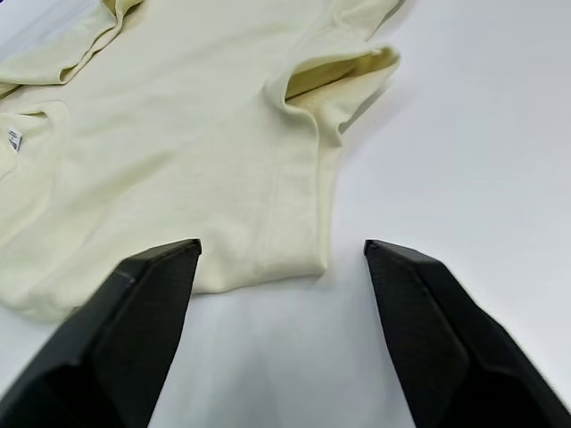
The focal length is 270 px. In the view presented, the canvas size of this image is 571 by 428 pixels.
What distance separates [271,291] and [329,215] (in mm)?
40

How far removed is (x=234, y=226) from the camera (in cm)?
11.7

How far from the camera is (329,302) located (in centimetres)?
10.3

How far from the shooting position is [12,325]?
15.6 centimetres

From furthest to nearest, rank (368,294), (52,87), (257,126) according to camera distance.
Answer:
(52,87)
(257,126)
(368,294)

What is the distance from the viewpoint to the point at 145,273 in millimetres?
67

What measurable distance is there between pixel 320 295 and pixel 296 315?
12 millimetres

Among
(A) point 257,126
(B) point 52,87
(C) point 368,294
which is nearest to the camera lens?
(C) point 368,294

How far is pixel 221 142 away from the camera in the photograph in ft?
0.480

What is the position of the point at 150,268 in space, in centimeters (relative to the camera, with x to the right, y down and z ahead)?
(-3.4, 1.0, 6.8)

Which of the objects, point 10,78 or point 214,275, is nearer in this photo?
point 214,275

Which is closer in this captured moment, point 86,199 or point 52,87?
point 86,199

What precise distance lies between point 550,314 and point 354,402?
6.4 cm

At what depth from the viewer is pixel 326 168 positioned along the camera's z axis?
0.121 metres

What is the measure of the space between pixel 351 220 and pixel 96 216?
14.2 cm

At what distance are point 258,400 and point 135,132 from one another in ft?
0.555

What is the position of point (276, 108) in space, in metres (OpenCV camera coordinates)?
(-0.004, -0.063, 0.140)

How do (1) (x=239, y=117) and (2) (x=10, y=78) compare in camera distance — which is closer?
(1) (x=239, y=117)

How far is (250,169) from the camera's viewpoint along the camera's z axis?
13.1cm

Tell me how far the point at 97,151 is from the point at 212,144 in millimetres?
88

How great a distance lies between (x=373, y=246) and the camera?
3.66 inches

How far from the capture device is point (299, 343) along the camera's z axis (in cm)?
10.0

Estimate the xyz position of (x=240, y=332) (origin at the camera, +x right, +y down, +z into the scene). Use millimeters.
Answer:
(-18, 41, 109)
